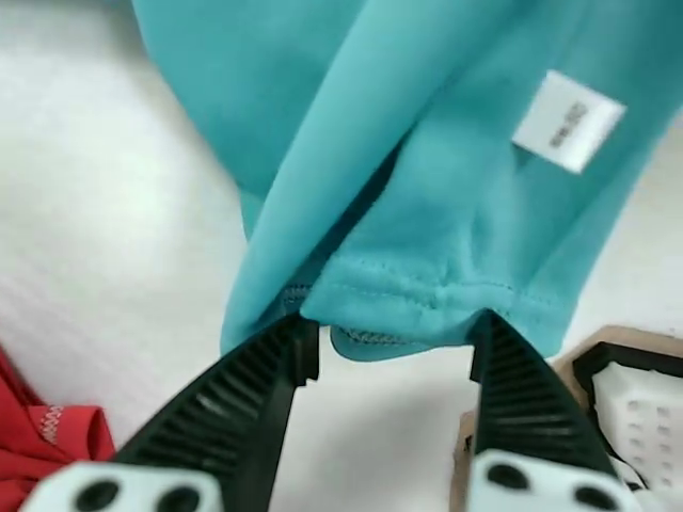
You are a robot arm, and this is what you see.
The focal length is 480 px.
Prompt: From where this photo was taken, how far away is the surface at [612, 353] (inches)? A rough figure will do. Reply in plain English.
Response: Close to 7 inches.

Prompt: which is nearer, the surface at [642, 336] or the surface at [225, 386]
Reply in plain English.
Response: Should be the surface at [225, 386].

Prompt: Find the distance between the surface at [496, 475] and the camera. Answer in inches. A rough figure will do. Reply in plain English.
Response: Maybe 3 inches.

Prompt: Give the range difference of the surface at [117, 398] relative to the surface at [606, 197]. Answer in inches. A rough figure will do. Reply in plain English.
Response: The surface at [117, 398] is farther by 2 inches.

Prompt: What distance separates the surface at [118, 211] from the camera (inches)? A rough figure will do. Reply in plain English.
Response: Around 6 inches.

